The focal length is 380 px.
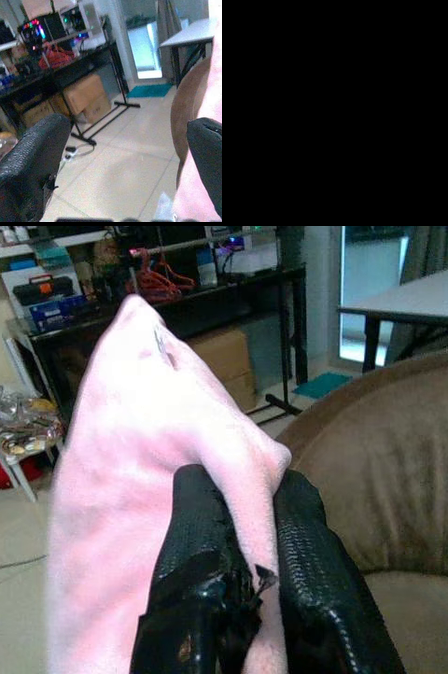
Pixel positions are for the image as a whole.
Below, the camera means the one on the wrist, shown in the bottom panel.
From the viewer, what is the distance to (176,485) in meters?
0.087

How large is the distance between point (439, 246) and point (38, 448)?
5.971 ft

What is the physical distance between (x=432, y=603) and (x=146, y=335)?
2.166 ft

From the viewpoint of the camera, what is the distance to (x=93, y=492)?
140 mm

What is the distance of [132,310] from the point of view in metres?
0.162

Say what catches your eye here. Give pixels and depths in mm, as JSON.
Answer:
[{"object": "pink pillow", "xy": [136, 468], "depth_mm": 117}]

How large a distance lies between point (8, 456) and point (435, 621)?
1.561 meters

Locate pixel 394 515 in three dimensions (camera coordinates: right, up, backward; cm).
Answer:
(27.9, -10.8, -63.4)

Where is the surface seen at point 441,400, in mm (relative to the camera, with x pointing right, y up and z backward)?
(339, 76, -602)

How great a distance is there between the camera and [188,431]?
9.4cm

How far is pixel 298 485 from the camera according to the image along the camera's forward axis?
0.263 ft

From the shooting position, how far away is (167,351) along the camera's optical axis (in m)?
0.146

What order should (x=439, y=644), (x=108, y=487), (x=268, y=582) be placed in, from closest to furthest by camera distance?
1. (x=268, y=582)
2. (x=108, y=487)
3. (x=439, y=644)

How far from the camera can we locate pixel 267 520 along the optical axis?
0.065 metres

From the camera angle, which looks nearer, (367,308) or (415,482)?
(415,482)

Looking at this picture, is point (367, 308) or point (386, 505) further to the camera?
point (367, 308)

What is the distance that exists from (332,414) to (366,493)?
13.9cm

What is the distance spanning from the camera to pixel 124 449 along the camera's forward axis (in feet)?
0.439
